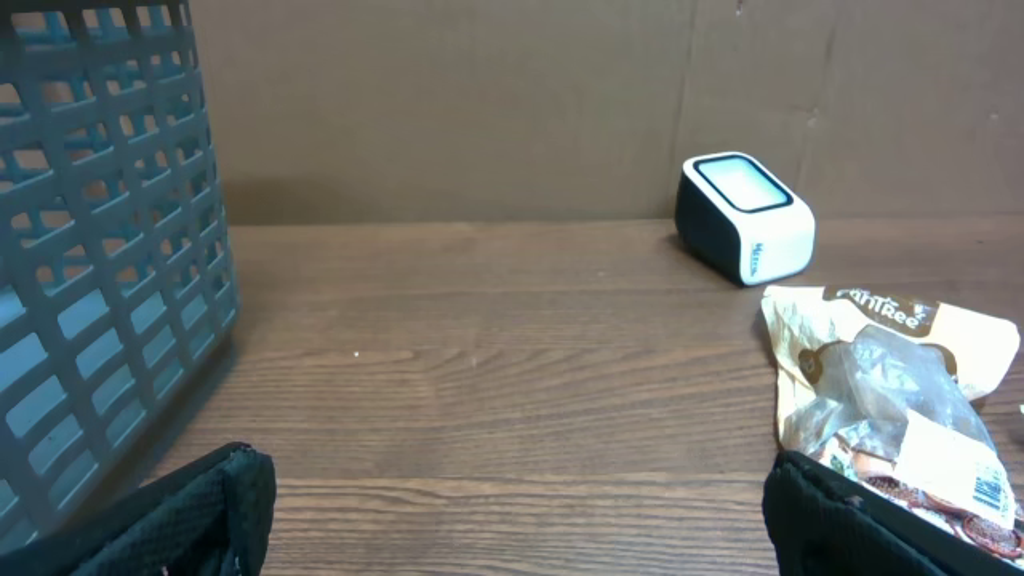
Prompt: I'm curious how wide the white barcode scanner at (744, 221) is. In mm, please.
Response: About 144mm

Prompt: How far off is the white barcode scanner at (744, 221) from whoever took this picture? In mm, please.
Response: About 458mm

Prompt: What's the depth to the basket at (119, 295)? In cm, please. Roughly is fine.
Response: About 26cm

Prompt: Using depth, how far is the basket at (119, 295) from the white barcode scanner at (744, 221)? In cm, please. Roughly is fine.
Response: About 45cm

